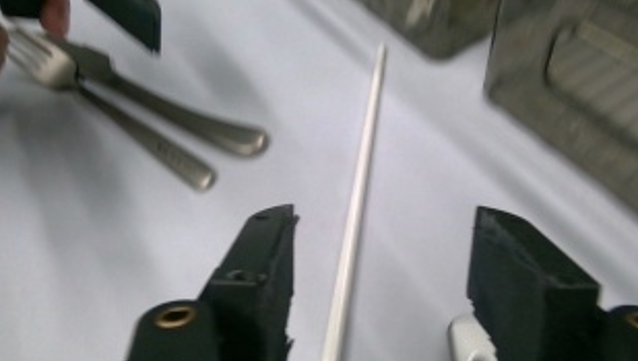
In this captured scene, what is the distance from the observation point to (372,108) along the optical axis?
0.23 meters

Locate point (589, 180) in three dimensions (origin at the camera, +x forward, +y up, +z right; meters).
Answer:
(0.187, 0.000, 0.116)

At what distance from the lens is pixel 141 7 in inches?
7.32

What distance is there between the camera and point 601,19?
0.477 feet

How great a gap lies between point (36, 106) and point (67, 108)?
0.02 metres

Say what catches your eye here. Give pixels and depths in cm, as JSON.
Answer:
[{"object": "white worktop", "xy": [85, 246], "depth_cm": 21.4}, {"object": "long thin white plastic chopstick", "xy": [352, 230], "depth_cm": 19.4}]

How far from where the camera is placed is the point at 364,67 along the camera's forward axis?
0.25 metres

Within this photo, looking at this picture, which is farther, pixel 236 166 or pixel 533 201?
pixel 236 166

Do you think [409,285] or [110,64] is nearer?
[409,285]

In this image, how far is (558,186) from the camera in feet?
0.62

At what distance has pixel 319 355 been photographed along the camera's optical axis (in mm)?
165

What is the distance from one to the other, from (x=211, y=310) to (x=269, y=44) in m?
0.24

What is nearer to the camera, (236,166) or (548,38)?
(548,38)

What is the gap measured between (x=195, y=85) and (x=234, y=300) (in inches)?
8.74

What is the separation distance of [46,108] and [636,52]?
0.30 metres

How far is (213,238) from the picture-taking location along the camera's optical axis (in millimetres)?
204

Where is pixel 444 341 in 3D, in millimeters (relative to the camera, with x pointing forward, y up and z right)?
(159, -59, 46)

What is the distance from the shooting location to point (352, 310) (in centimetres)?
17.3
